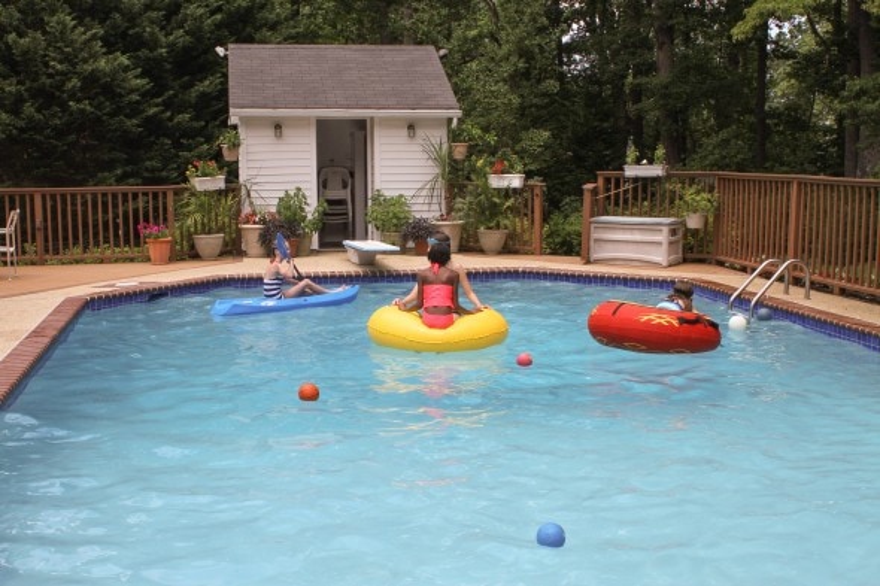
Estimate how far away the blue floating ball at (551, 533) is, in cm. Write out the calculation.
Endpoints: (536, 536), (565, 536)
Real span ≈ 15.4 cm
Apparent span = 565 - 536 = 29 px
Focal length ≈ 1080 px
Depth = focal length · real span / apparent span = 1080 · 15.4 / 29 = 573.5 cm
